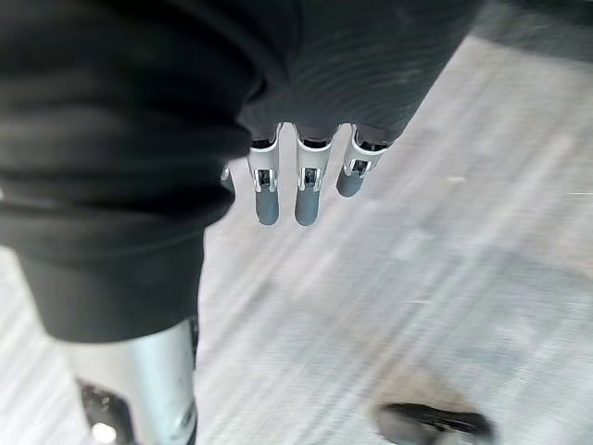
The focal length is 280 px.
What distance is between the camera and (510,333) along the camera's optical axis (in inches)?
17.78

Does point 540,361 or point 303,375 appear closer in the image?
point 540,361

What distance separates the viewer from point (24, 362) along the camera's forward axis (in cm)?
95.8

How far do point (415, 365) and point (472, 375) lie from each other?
0.281 feet

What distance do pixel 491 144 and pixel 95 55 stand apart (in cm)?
64.0

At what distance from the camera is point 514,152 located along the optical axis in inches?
19.74

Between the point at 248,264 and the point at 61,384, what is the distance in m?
0.74

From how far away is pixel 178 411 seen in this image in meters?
0.06

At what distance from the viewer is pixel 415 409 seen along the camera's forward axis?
480 mm

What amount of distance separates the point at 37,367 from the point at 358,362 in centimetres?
106.5

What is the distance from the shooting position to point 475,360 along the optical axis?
462 mm

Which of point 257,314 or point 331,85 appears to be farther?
point 257,314

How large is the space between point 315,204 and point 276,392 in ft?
1.76

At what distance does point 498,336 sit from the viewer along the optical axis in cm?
45.7

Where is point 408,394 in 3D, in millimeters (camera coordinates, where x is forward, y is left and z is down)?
(489, -209, 284)

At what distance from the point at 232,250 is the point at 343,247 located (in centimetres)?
28.1

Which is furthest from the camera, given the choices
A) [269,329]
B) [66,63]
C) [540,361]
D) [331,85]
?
[269,329]

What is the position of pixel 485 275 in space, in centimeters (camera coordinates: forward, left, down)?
(48.1, -33.9, 7.5)

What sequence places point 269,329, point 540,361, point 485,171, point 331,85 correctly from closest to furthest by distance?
point 331,85
point 540,361
point 485,171
point 269,329

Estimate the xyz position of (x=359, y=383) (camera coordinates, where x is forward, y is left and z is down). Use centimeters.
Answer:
(52.3, -13.1, 28.2)

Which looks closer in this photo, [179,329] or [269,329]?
[179,329]

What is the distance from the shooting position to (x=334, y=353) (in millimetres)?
551

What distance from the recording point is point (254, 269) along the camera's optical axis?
0.67 meters
